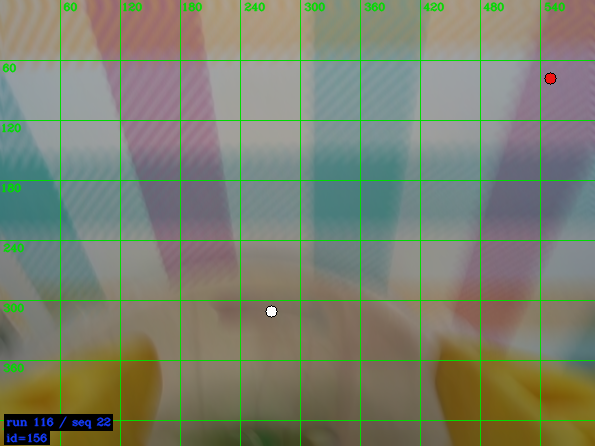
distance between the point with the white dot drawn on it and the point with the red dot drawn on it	0.30 m
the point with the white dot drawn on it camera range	0.29 m
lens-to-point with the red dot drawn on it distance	0.30 m
